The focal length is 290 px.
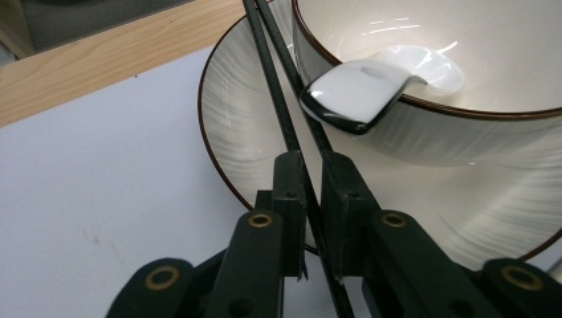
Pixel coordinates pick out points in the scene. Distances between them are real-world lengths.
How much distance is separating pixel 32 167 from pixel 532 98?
0.792 ft

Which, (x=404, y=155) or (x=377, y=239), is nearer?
(x=377, y=239)

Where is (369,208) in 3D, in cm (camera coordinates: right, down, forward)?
(2.2, 1.3, 7.2)

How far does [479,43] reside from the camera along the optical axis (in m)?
0.136

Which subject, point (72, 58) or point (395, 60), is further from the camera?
point (72, 58)

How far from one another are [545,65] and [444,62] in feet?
0.125

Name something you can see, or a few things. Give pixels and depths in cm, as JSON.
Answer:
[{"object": "white ceramic soup spoon", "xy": [370, 85], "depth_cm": 6.4}]

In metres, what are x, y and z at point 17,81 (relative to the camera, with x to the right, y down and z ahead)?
(-0.198, -0.058, 0.216)

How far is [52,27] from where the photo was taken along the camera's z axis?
3.912 ft

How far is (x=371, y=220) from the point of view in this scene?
0.228ft

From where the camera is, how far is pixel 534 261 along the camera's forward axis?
12.0cm

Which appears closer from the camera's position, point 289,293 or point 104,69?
point 289,293

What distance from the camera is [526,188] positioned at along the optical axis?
12.4 centimetres

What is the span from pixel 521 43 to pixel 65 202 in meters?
0.225

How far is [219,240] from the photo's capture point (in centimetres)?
13.1

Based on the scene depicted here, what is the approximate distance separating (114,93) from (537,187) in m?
0.228

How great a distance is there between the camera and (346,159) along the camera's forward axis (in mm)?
90

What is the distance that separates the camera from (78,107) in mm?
174
